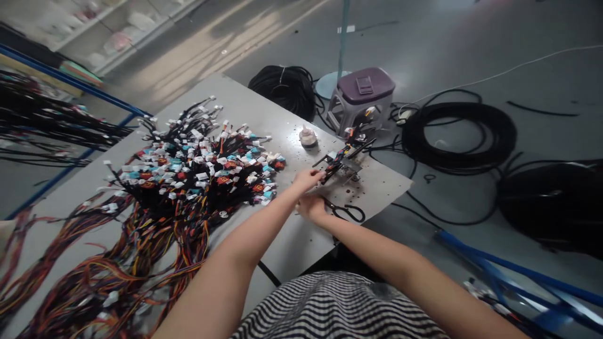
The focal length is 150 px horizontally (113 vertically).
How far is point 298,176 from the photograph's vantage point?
419 millimetres

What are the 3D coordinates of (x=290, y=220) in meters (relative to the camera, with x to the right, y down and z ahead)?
(-0.014, 0.232, 0.525)

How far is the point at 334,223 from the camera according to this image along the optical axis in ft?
1.24

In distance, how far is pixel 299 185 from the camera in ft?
1.25

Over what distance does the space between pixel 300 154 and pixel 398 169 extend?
99.4 centimetres

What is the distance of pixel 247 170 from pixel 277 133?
252 mm

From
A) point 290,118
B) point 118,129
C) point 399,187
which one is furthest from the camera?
point 118,129

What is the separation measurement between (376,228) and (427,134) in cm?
106.2

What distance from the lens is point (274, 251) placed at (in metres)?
0.51

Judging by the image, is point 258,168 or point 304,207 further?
point 258,168

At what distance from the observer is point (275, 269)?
0.50 metres

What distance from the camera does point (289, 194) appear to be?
35.6 cm

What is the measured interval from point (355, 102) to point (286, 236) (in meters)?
1.07

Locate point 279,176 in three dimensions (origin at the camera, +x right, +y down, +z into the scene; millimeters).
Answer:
(-58, 29, 581)

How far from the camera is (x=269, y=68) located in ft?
4.73

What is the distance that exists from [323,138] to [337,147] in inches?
3.00

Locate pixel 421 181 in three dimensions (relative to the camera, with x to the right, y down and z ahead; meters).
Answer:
(0.985, 0.112, 1.149)

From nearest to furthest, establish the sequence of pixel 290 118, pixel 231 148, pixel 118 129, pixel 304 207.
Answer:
pixel 304 207 → pixel 231 148 → pixel 290 118 → pixel 118 129

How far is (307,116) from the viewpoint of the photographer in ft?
4.49

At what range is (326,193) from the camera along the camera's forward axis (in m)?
0.53

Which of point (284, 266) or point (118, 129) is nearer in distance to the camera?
point (284, 266)

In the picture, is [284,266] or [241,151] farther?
[241,151]

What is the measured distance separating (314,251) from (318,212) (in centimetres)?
19.2
